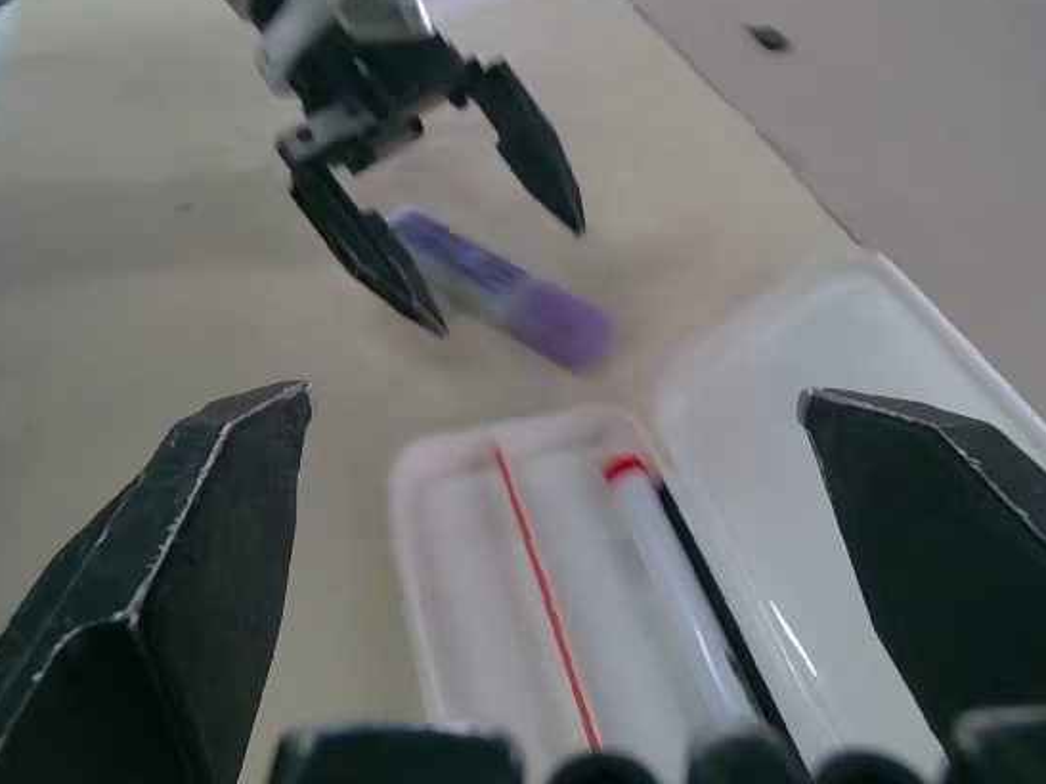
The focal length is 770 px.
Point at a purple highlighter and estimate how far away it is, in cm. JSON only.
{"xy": [530, 306], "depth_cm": 29.7}
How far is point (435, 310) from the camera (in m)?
0.272
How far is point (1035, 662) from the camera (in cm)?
6.4
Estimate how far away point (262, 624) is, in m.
0.079
